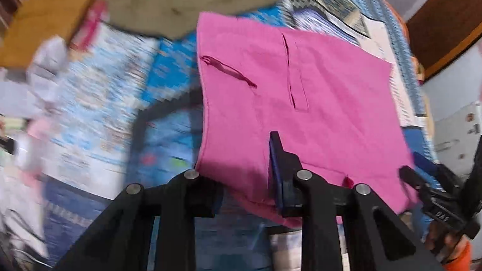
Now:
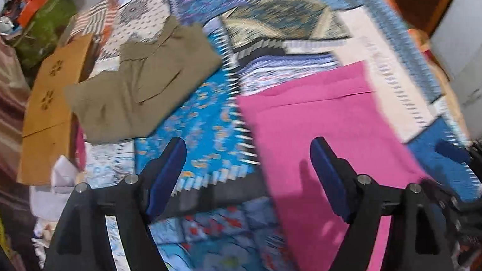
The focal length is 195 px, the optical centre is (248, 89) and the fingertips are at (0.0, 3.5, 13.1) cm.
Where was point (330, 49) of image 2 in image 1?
[355, 36]
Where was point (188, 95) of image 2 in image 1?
[237, 15]
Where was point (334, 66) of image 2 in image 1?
[358, 47]
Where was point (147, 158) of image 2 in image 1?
[168, 60]
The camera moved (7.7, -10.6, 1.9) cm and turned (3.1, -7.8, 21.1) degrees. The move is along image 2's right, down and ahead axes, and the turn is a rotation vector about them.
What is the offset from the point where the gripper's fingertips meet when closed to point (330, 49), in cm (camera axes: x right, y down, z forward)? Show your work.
In image 1: (355, 36)
Lens distortion: too large to triangulate
Estimated depth ≈ 31.5 cm
Right of the camera ≈ 14.5 cm
Down from the camera ≈ -6.9 cm
Offset = (right, down, depth) - fingertips = (14.5, -6.9, 31.5) - (0.0, 3.5, 13.1) = (14.5, -10.4, 18.4) cm
Between the fingers? no
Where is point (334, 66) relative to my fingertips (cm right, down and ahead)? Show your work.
In image 1: (358, 47)
Lens distortion: too large to triangulate
Estimated depth ≈ 28.7 cm
Right of the camera ≈ 13.8 cm
Down from the camera ≈ -3.6 cm
Offset = (right, down, depth) - fingertips = (13.8, -3.6, 28.7) - (0.0, 3.5, 13.1) = (13.8, -7.1, 15.6) cm
Between the fingers? no
